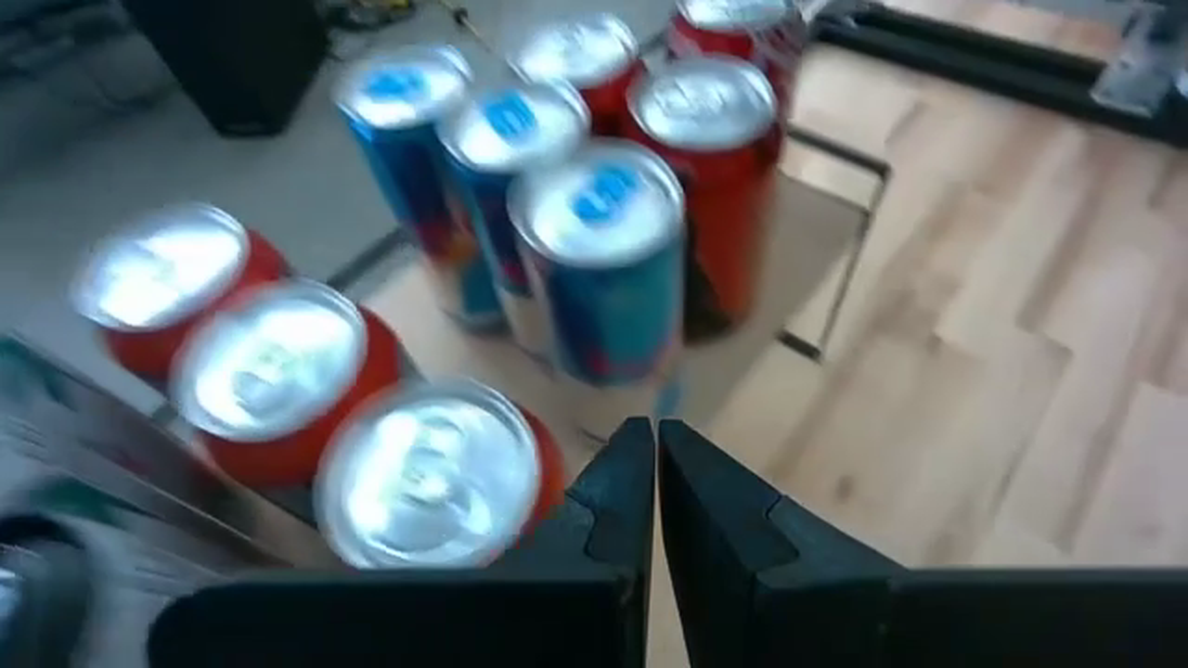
Prompt: Work out how far the blue-tabbed can at column 596, row 206 is from the camera's viewpoint. Tell me briefly.
Response: Looks like 18.2cm.

Prompt: What's the actual width across the red cola can at column 290, row 359? Tell me briefly.
Response: That'd be about 5.7cm.

Prompt: What's the camera depth reading for the red cola can at column 290, row 359? Tell me briefly.
Response: Close to 17.6cm.

